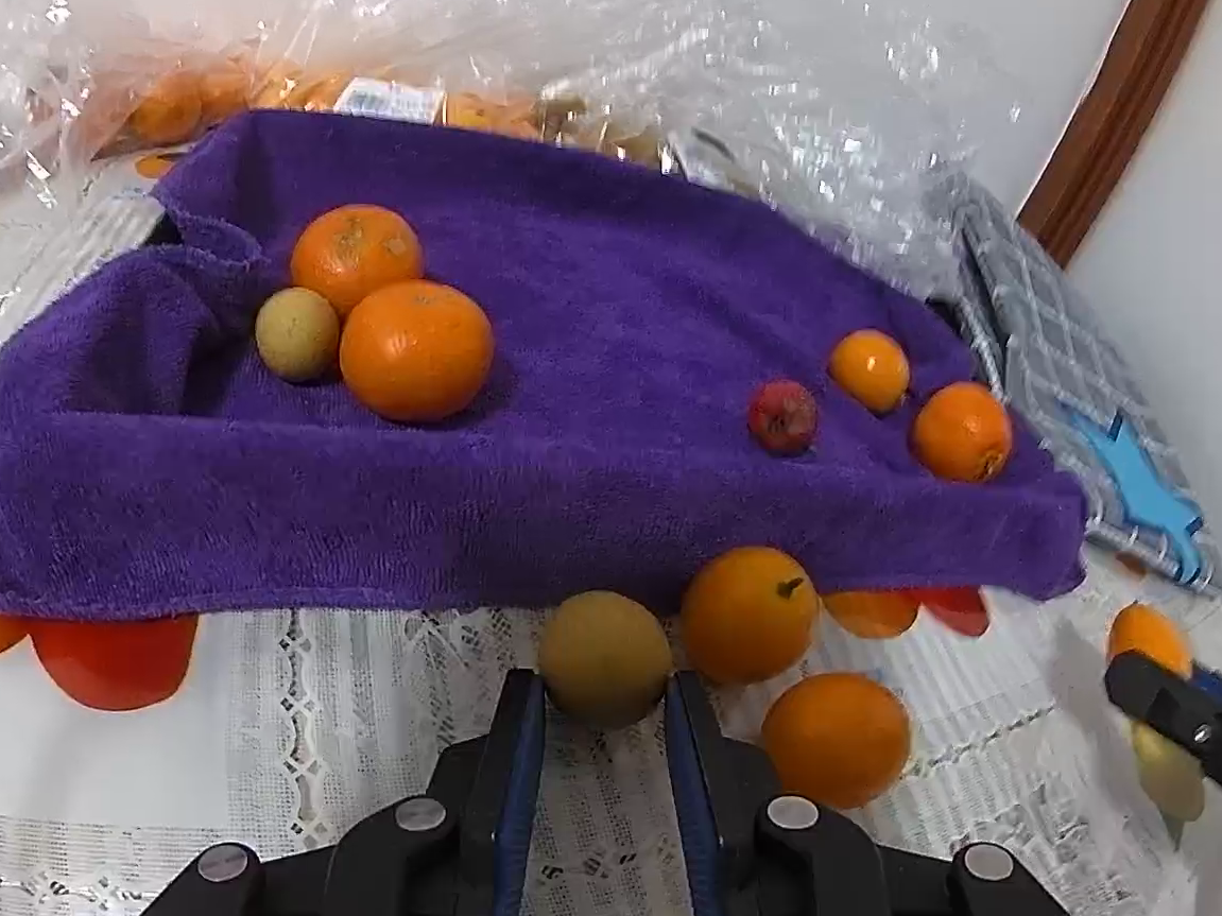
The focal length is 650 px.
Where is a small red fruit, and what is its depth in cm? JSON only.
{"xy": [784, 416], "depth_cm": 20.2}
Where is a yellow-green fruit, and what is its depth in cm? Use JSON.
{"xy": [297, 331], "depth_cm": 14.9}
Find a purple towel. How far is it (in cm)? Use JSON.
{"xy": [571, 446], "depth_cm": 13.0}
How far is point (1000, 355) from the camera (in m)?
0.325
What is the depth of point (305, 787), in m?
0.104
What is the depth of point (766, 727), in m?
0.130
